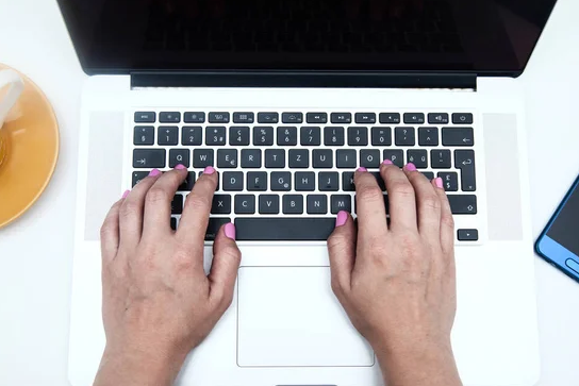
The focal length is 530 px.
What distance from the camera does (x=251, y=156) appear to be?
2.04 ft

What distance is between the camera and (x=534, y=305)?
24.2 inches

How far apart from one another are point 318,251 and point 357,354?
127mm

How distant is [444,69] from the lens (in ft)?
2.07

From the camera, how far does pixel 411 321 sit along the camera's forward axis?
59 cm

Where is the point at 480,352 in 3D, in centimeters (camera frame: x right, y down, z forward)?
(22, 18, 61)

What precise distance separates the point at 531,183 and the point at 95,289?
548 millimetres

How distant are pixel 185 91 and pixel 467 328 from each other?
1.43 ft

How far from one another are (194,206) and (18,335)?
28cm

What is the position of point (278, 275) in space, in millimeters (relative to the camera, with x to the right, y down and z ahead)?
(-13, 96, 614)

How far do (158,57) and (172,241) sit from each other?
21 centimetres

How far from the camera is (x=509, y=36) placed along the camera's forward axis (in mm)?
596

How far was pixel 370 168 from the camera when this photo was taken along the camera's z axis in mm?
629

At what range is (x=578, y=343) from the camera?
648 millimetres

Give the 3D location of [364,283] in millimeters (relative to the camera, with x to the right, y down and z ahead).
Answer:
(84, 101, 593)

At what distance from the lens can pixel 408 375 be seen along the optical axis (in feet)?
1.87

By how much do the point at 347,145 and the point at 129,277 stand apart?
0.97 ft

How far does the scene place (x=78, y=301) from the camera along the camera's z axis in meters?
0.61
